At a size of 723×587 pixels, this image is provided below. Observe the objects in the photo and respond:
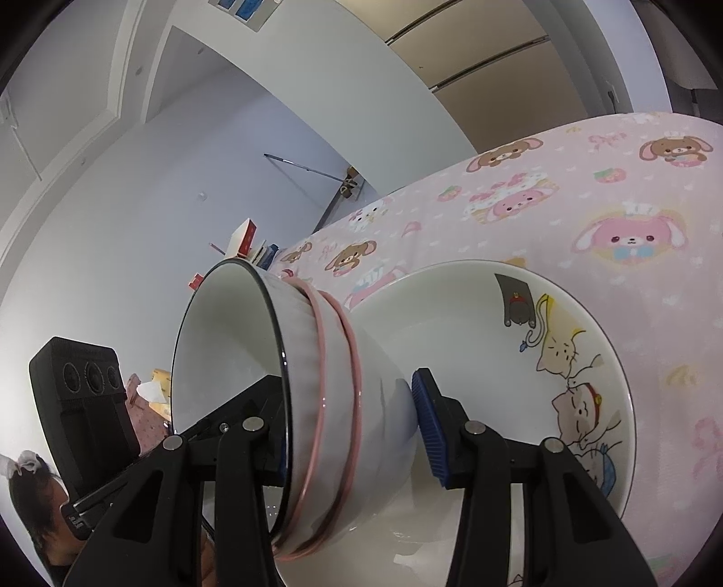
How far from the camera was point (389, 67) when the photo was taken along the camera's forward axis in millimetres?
1107

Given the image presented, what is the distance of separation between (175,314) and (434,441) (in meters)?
2.477

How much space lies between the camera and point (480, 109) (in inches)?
30.14

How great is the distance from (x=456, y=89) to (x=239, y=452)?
1111mm

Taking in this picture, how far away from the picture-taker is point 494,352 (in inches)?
5.08

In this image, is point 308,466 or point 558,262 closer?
point 308,466

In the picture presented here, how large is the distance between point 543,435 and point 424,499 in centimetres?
7.0

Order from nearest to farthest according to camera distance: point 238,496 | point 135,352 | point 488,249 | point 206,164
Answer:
point 238,496 → point 488,249 → point 135,352 → point 206,164

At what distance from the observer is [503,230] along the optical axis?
0.199 metres

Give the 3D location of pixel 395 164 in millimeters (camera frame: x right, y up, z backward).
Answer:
(239, 929, -1706)

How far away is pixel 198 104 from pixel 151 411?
10.499ft

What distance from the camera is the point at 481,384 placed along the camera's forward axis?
13.1 centimetres

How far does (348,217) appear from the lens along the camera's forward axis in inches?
18.08

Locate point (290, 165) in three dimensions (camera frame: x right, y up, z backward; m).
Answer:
(-0.803, 1.573, -2.868)

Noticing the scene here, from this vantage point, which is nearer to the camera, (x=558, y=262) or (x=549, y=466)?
(x=549, y=466)

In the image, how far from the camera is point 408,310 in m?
0.173

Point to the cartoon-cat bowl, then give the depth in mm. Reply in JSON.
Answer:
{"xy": [565, 361], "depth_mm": 86}

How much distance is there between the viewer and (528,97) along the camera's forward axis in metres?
0.636
